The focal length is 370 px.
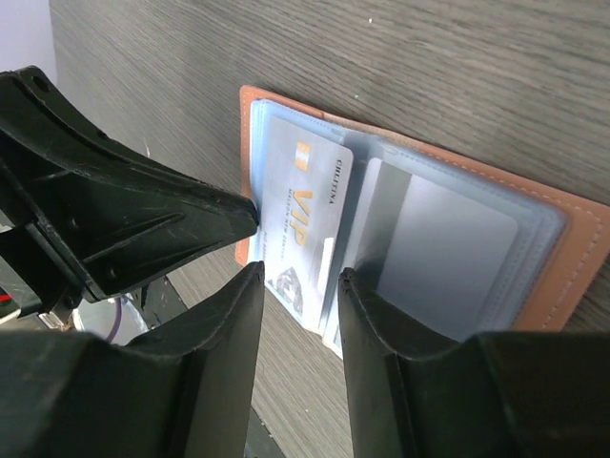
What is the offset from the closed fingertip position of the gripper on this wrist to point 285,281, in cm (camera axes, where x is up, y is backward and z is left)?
(-0.7, -3.3, 0.7)

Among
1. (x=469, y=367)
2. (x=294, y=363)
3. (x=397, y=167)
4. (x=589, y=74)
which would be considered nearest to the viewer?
(x=469, y=367)

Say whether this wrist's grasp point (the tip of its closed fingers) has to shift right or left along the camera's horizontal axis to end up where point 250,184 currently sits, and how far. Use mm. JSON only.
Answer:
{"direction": "left", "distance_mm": 26}

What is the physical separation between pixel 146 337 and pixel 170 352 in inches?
0.64

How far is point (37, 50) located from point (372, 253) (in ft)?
1.958

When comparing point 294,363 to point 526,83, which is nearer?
point 526,83

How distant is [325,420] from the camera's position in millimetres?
201

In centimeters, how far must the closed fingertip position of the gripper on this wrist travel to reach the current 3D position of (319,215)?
2.5

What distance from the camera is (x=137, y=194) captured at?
0.165m

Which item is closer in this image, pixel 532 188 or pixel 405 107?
pixel 532 188

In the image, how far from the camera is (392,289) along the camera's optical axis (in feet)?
0.442

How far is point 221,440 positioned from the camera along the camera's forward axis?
0.079 metres

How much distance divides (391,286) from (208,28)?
0.573ft

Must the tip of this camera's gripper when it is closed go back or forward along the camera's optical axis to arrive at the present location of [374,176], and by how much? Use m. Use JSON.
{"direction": "back", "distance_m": 0.018}

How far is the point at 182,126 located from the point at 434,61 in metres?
0.188

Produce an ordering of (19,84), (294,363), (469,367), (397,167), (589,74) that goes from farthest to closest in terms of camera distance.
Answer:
1. (294,363)
2. (19,84)
3. (397,167)
4. (589,74)
5. (469,367)

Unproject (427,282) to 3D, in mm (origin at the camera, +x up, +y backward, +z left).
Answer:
(-18, -123, -40)

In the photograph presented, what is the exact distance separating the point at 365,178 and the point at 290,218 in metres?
0.048

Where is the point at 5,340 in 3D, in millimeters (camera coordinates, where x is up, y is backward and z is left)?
(-10, -34, 28)

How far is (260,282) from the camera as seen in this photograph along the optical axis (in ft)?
0.439

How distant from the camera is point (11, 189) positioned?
14.2 centimetres

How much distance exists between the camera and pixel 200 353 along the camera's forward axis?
0.062m

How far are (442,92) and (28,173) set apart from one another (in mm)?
157

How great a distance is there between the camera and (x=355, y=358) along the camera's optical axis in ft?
0.307

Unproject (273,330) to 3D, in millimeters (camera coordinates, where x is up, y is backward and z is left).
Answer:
(-61, -223, 20)

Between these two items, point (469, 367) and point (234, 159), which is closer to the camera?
point (469, 367)

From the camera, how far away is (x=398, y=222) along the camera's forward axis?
0.127 metres
